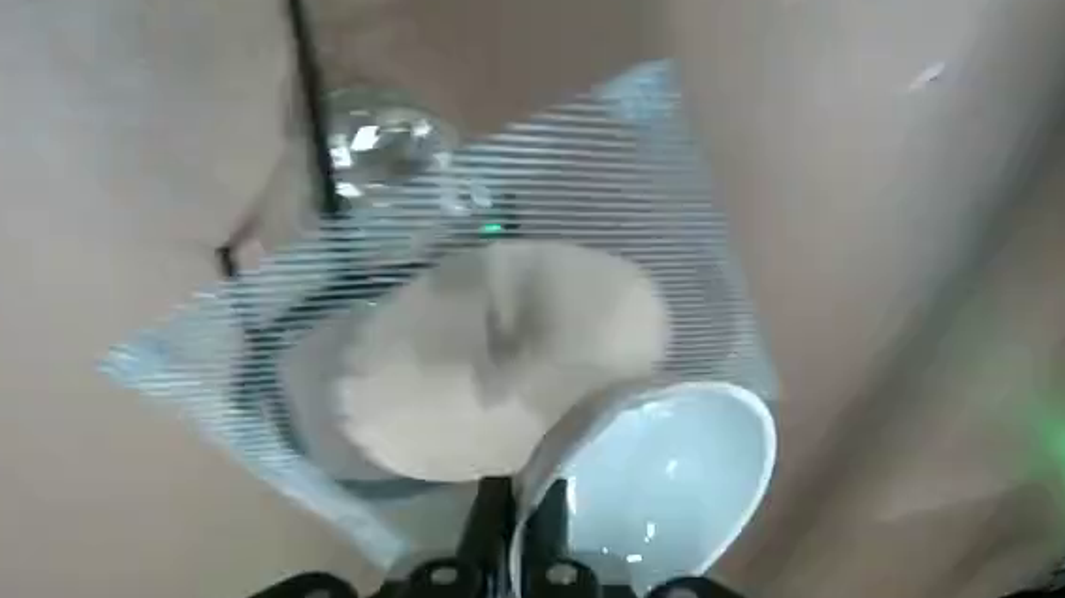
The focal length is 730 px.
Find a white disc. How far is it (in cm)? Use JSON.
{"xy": [495, 354], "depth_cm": 17.4}
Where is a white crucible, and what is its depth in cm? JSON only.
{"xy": [672, 467], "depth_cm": 15.8}
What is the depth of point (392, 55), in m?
0.253
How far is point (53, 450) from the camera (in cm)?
31.2
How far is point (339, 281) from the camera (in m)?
0.152
